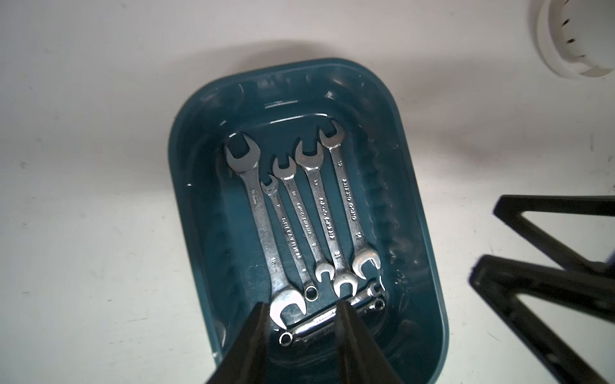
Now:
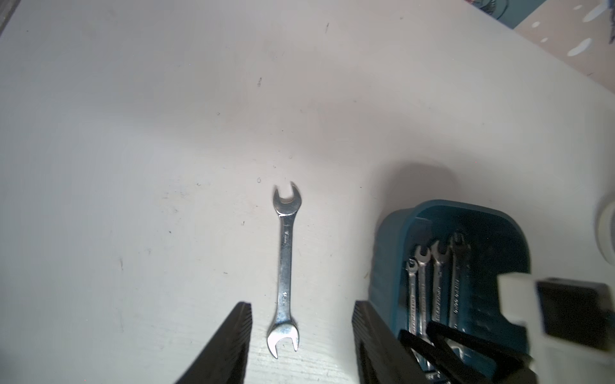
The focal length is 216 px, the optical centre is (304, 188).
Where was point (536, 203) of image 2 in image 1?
[436, 40]
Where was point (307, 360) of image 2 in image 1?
[171, 348]
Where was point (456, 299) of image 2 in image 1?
[351, 202]
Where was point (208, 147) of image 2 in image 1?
out of view
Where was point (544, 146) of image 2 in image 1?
out of view
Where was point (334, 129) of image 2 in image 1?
[99, 52]
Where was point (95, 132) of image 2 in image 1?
out of view
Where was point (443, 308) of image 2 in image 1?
[339, 220]
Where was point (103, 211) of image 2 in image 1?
out of view
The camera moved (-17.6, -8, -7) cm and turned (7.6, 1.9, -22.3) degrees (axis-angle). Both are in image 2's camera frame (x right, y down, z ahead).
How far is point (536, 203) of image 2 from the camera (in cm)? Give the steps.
Match in image 1: (436, 40)
Lens distortion: small, but non-square pixels can throw off triangulation
Depth: about 33.3 cm
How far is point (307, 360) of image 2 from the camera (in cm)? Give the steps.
Match in image 1: (171, 348)
Lens distortion: small, but non-square pixels can throw off triangulation
Depth: about 24.2 cm
